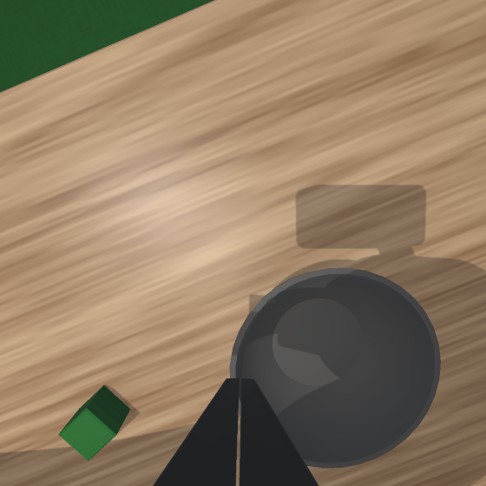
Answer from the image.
Q: How far is the cube laterally from where the fingertips are?
A. right: 82 millimetres
B. left: 82 millimetres
A: B
Q: what sideways move puts the gripper in line with the spot at column 118, row 82?
A. right: 70 millimetres
B. left: 70 millimetres
A: B
Q: how far up or down should you move the gripper, in its own frame, to line up on the spot at column 118, row 82?
A. down: 127 millimetres
B. up: 127 millimetres
A: B
Q: What's the horizontal offset of the bowl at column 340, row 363 from the tool tip in this view?
A. right: 61 millimetres
B. left: 61 millimetres
A: A
Q: how far left right up down to get on the spot at column 206, row 38
A. left: 20 millimetres, down: 151 millimetres
B. left: 20 millimetres, up: 151 millimetres
C. right: 20 millimetres, up: 151 millimetres
D. right: 20 millimetres, down: 151 millimetres
A: B
Q: In this wrist-cam shot, is the spot at column 9, row 443 on the left or the right side of the fingers?
A. right
B. left
A: B
Q: Please report the up or down distance, in the wrist camera image, between the gripper's pointing line and the cube.
A. up: 64 millimetres
B. down: 64 millimetres
A: B
